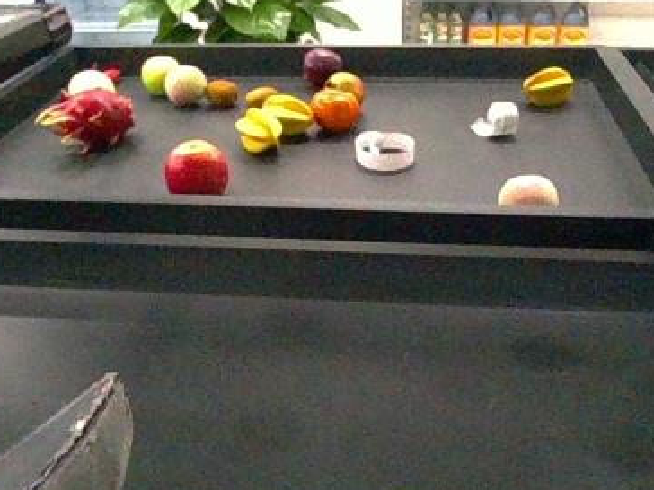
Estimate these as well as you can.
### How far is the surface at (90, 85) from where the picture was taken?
~1399 millimetres

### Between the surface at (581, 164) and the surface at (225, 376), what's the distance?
~706 millimetres

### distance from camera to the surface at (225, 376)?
~746 millimetres

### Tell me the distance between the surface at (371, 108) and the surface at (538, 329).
~725 millimetres

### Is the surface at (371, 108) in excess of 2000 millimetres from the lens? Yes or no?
no

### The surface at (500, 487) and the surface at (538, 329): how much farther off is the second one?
~178 millimetres

